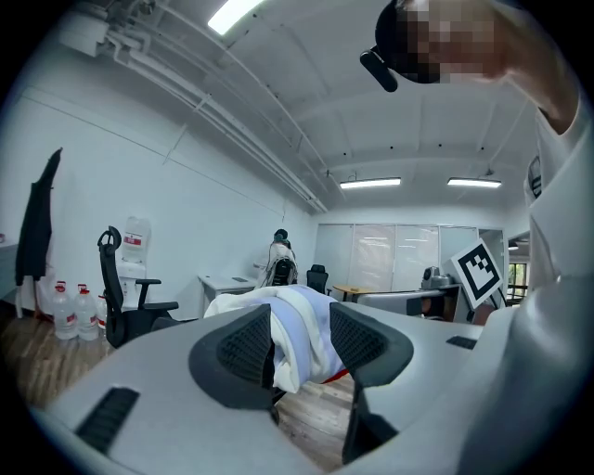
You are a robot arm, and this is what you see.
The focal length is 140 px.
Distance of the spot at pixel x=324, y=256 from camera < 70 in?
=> No
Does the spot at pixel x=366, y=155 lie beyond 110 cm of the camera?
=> Yes
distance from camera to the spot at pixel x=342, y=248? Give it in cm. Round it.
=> Maybe 352 cm.
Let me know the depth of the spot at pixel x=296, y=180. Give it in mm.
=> Looks like 2563 mm.
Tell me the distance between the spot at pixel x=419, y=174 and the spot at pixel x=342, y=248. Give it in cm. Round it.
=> Somewhere around 273 cm.
